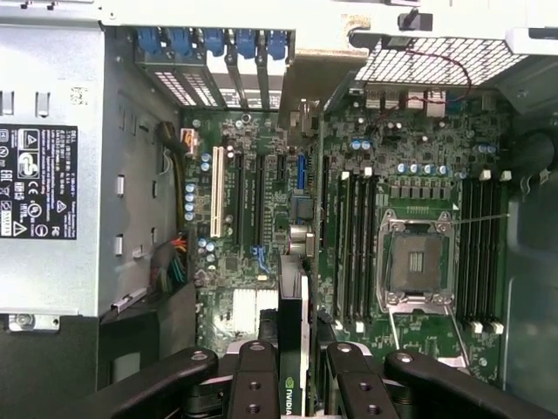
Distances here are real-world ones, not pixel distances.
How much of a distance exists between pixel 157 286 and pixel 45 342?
86mm

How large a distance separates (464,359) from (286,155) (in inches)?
9.55

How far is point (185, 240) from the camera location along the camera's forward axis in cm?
31.4

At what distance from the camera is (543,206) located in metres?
0.298

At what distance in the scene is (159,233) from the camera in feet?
0.957

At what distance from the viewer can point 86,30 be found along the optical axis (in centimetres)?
18.9

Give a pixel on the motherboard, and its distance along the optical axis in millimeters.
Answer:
(349, 131), 337 millimeters

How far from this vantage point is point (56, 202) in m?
0.192

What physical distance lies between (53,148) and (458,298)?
1.176 ft

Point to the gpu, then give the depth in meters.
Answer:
(294, 335), 0.126 meters

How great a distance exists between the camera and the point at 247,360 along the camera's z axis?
0.318ft

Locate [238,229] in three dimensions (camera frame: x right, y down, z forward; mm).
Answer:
(-39, 15, 335)

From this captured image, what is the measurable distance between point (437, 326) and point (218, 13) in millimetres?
332

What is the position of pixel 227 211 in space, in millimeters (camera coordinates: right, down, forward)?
(-49, -2, 335)

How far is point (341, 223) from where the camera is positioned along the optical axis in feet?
1.093

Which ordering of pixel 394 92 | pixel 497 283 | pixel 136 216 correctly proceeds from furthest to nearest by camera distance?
1. pixel 497 283
2. pixel 394 92
3. pixel 136 216

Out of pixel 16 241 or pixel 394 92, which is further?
pixel 394 92

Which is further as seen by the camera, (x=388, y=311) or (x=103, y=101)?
(x=388, y=311)

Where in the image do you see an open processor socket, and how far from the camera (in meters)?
[416,262], 0.338 meters

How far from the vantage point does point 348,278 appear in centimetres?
33.7
